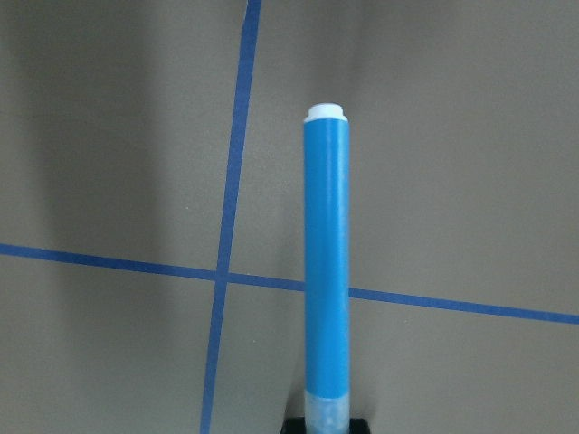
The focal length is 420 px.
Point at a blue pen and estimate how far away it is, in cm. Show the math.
Location: (327, 130)
Endpoints: (306, 268), (347, 268)
Size in the image = 347 − 306 = 41 px
Actual size ≈ 1.3 cm
Distance from the camera = focal length × actual size / size in the image = 420 × 1.3 / 41 = 13.3 cm
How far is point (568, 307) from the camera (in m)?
0.370
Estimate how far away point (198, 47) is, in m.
0.269
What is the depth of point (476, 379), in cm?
40.6
